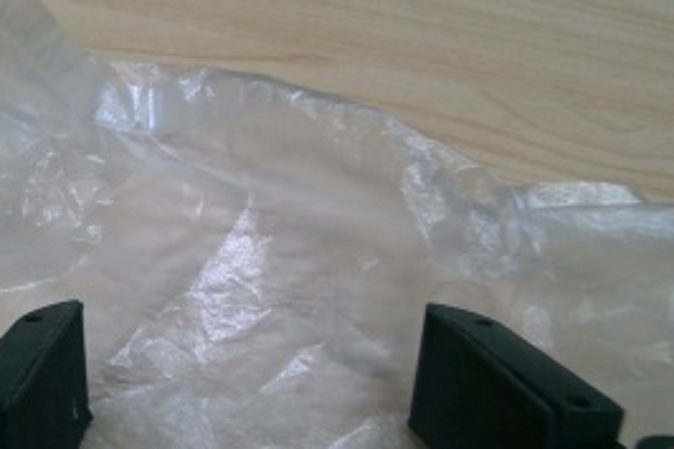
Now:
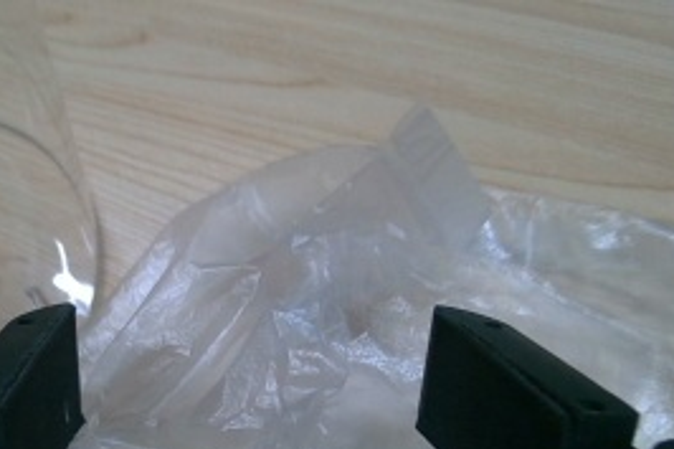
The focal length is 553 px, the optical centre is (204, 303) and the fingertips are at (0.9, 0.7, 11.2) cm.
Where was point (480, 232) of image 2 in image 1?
[98, 101]
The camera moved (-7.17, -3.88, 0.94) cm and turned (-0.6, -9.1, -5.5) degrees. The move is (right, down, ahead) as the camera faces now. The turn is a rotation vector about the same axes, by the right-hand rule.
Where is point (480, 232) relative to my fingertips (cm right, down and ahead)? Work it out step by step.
In image 1: (98, 101)
Lens distortion: small
Without the rotation = (98, 101) rotated by (0.6, 9.1, 5.5) degrees = (207, 92)
Shift in x = 207 - 480 = -273 px
Pixels from centre = 207 - 204 = 3 px
Depth = (focal length · move right - pixels from centre · move ahead) / shift = (553 · (-7.17) - 3 · 0.94) / (-273) = (-3965.01 - 2.82) / (-273) = -3967.83 / (-273) = 14.5 cm
Right of the camera = (x - centre x) · depth / focal length = (480 - 204) · 14.5 / 553 = 7.2 cm
Down from the camera = (y - centre y) · depth / focal length = (232 - 303) · 14.5 / 553 = -1.9 cm
From the fingertips = (right, down, depth) - fingertips = (7.2, -1.9, 14.5) - (0.9, 0.7, 11.2) = (6.3, -2.6, 3.3) cm
Would the fingertips close on that exact spot? no
